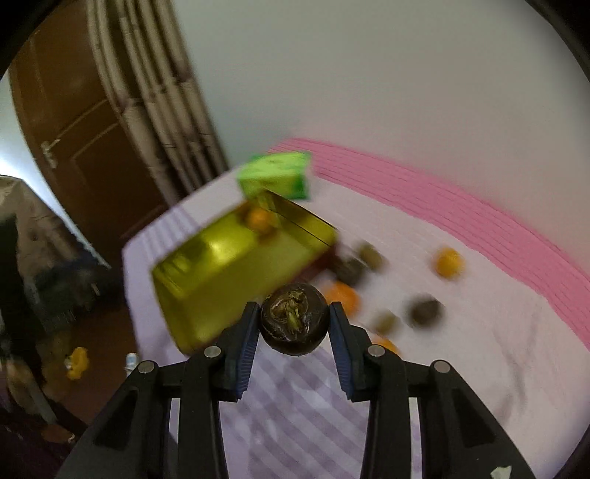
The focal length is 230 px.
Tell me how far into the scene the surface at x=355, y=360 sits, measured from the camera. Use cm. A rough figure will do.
8 centimeters
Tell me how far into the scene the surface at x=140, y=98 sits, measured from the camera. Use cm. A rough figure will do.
74 centimeters
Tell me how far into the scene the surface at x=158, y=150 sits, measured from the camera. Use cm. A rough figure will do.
94 centimeters
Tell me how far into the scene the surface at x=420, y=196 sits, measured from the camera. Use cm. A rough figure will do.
36 centimeters
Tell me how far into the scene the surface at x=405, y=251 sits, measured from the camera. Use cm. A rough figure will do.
29 centimeters
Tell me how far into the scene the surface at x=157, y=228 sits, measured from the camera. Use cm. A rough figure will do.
47 centimeters
